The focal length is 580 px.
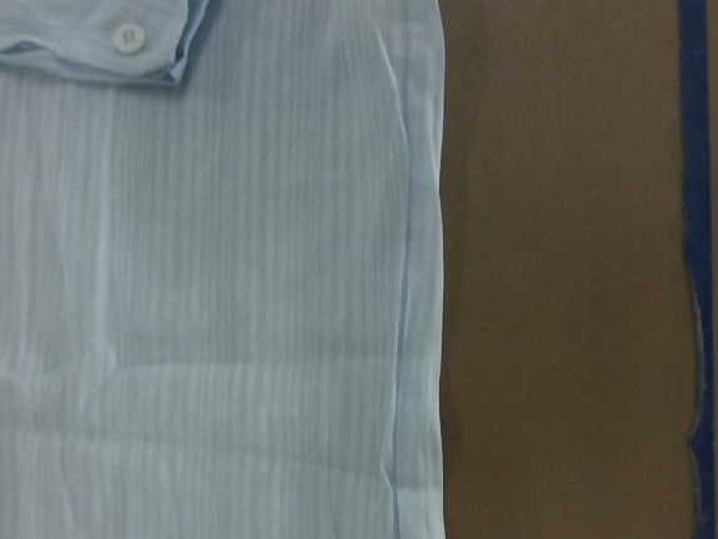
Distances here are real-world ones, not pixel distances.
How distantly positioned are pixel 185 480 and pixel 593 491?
149mm

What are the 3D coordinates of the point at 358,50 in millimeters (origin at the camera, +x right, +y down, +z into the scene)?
(0, -81, 216)

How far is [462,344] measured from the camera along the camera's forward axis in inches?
8.31

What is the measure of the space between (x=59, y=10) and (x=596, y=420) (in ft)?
0.84

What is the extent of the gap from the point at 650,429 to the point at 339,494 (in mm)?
113

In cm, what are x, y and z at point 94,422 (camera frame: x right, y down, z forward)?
(-10.2, 5.9, 22.3)

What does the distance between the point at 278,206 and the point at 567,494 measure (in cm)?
14.7

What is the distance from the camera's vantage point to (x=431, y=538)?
0.20 metres

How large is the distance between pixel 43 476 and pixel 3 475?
1.6 centimetres

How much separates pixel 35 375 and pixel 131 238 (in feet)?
0.21

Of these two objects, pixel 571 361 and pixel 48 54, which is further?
pixel 48 54

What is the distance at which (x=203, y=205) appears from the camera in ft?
0.72

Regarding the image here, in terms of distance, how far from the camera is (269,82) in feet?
0.71

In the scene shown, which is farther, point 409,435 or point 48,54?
point 48,54

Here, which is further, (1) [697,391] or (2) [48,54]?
(2) [48,54]

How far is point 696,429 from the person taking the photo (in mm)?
201

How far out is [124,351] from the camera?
0.732ft

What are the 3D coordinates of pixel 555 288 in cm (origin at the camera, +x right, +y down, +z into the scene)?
(7.0, 0.7, 20.8)

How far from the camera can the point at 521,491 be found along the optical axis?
207 mm

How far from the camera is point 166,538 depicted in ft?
0.72

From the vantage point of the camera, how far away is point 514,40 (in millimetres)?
213
